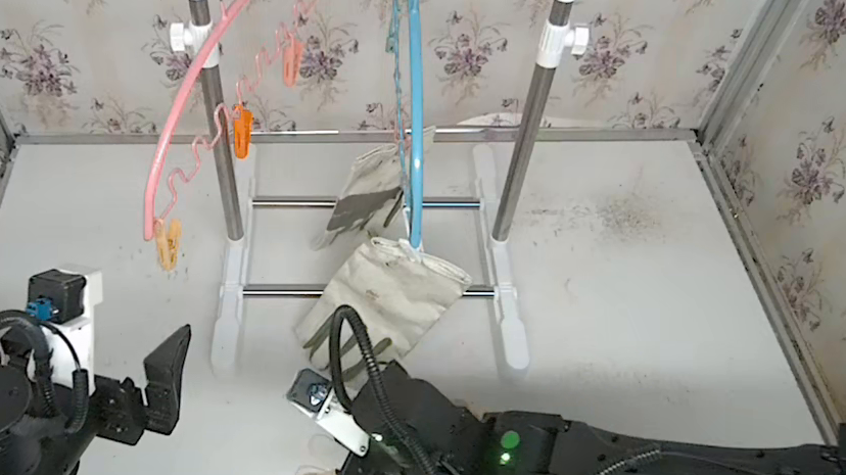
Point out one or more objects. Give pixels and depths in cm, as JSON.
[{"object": "orange clothes peg", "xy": [243, 132], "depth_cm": 87.2}, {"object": "pink wavy hanger", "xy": [152, 168], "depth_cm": 72.5}, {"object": "pink clothes peg on pink hanger", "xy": [292, 53], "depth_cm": 92.6}]
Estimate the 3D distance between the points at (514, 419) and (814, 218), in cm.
72.2
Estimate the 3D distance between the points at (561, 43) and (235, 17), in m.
0.336
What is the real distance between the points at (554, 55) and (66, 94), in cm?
79.3
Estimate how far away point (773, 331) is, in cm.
101.2
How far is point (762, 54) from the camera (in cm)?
112.9
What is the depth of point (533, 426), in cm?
58.0
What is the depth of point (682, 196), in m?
1.170
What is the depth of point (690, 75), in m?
1.211
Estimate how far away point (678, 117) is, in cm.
127.6
